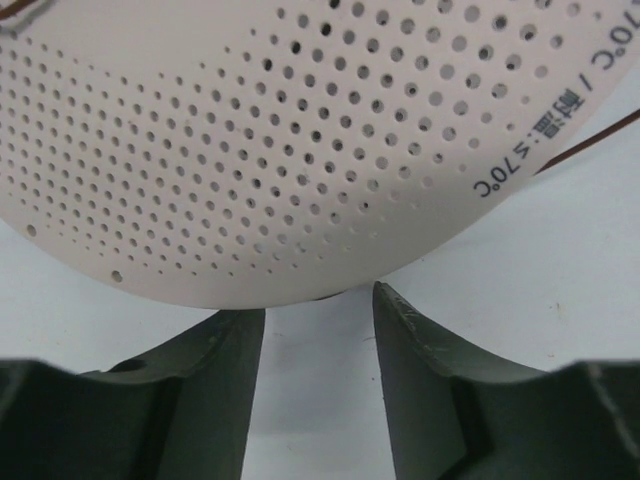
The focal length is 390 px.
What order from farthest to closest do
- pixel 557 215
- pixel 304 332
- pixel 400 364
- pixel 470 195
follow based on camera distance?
pixel 304 332 > pixel 557 215 > pixel 400 364 > pixel 470 195

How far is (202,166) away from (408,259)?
4.8 cm

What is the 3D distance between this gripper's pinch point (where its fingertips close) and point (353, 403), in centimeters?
6.0

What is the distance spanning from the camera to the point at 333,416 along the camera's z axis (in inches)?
6.88

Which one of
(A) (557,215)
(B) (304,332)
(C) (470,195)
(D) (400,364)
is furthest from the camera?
(B) (304,332)

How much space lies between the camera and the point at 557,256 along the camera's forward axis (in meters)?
0.129

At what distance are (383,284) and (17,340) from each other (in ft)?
0.759

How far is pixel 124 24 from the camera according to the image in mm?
83

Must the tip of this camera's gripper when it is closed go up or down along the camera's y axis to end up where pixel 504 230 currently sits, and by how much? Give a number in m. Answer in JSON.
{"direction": "up", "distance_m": 0.020}

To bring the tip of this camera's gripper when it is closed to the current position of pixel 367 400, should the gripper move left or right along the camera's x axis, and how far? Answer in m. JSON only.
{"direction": "right", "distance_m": 0.022}

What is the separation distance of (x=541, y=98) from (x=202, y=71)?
0.209 ft

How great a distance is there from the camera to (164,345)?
87mm

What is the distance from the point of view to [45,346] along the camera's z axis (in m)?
0.227

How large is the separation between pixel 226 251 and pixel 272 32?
0.047 meters

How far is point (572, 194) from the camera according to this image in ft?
0.403

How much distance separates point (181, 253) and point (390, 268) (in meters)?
0.050

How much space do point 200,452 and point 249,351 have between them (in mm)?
42

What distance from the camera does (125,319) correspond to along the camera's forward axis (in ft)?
0.654

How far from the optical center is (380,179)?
0.074 m

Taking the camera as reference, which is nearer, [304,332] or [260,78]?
[260,78]

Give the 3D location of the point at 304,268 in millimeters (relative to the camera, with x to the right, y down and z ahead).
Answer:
(-4, 6, 85)

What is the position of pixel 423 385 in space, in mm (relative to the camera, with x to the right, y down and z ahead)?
(20, 28, 74)

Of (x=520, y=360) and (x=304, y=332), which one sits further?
(x=304, y=332)

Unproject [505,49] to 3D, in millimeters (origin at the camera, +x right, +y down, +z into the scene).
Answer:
(30, -30, 62)

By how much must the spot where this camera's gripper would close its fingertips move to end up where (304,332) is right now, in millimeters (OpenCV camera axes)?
(-6, 23, 18)

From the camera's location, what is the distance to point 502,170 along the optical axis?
0.220 ft

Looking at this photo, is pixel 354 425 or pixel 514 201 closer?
pixel 514 201
